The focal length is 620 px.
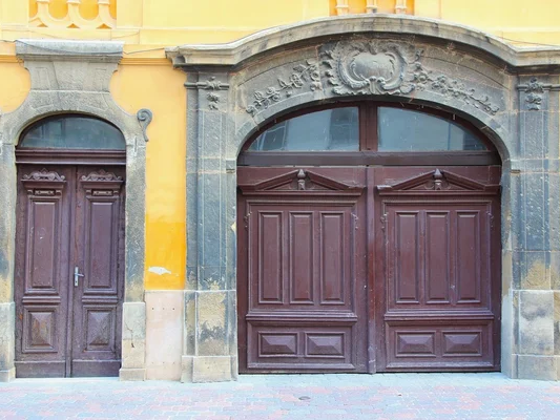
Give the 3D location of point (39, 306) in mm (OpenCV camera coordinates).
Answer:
(-2779, 1111, 7174)

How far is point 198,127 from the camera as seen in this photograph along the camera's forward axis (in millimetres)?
7026

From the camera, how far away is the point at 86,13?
23.8 ft

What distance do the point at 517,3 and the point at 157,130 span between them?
4436 millimetres

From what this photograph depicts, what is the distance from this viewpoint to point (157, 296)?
6.97 m

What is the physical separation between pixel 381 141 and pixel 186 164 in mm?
2349

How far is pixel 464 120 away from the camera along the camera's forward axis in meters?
7.39

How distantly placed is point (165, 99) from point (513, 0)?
420 centimetres

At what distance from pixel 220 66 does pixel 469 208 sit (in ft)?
11.1

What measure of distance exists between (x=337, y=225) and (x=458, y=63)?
235cm

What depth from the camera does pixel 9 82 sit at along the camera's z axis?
7049 mm

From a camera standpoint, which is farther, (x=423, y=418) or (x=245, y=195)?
(x=245, y=195)

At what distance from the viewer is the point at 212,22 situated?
23.5 ft

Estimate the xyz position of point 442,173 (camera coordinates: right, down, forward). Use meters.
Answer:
(1.94, -0.43, 7.34)

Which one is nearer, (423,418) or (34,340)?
(423,418)

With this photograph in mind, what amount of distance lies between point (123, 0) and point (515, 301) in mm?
5684

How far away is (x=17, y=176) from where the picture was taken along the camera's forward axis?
717 cm

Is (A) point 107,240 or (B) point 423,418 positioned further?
(A) point 107,240

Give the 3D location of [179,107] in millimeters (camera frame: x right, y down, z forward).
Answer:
(-1153, -1172, 7080)

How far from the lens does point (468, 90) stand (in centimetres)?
712

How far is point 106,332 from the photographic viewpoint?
7.21 meters
